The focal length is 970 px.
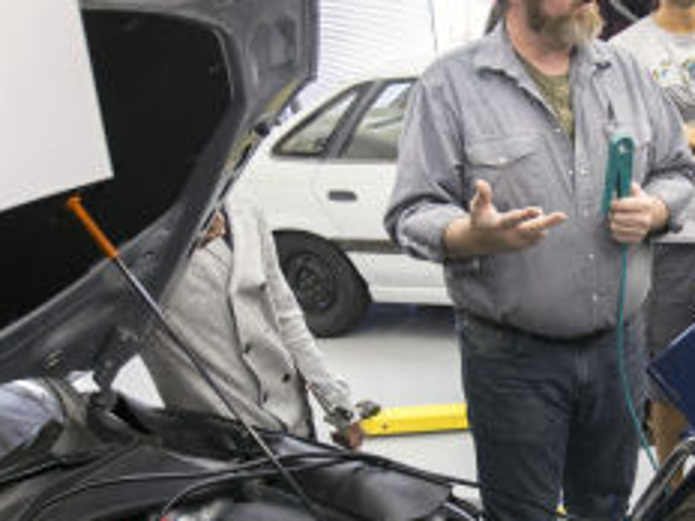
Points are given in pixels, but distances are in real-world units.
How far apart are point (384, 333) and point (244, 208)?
2.49 metres

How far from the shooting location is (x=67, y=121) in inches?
48.6

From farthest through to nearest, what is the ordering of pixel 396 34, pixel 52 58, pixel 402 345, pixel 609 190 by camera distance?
pixel 396 34, pixel 402 345, pixel 609 190, pixel 52 58

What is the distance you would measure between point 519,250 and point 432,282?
254cm

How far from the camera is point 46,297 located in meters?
1.70

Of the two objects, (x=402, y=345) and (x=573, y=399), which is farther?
(x=402, y=345)

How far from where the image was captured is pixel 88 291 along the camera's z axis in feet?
5.59

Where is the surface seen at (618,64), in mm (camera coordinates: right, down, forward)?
(615, -440, 2188)

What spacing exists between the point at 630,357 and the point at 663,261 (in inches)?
32.5

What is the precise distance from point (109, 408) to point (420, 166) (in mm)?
854

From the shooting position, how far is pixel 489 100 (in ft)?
6.94

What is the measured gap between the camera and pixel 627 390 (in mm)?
2091

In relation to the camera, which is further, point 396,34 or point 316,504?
point 396,34

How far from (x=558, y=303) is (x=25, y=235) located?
40.8 inches

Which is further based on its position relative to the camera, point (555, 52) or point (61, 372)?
point (555, 52)

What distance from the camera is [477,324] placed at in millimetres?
2170

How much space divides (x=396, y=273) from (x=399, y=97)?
0.81 meters

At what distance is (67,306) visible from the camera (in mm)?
1691

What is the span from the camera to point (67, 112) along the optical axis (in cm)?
123

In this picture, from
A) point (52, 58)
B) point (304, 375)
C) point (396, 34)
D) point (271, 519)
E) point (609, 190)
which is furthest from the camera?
point (396, 34)

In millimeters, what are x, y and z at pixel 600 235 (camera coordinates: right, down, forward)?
(543, -54, 2044)

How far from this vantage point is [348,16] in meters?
9.32

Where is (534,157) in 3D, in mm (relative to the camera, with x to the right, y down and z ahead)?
(400, -216, 2055)
